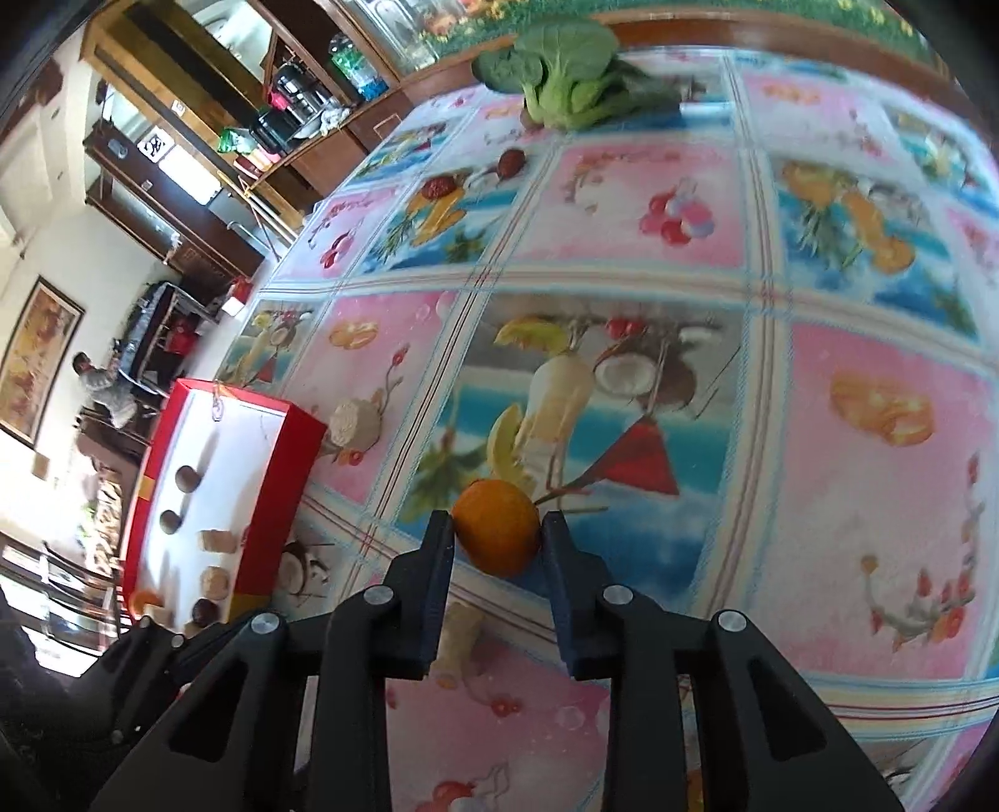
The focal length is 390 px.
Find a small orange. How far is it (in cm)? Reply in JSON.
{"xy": [497, 525], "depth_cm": 11.1}
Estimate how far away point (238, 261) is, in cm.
275.9
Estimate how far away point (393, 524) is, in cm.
16.4
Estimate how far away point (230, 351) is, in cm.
32.1
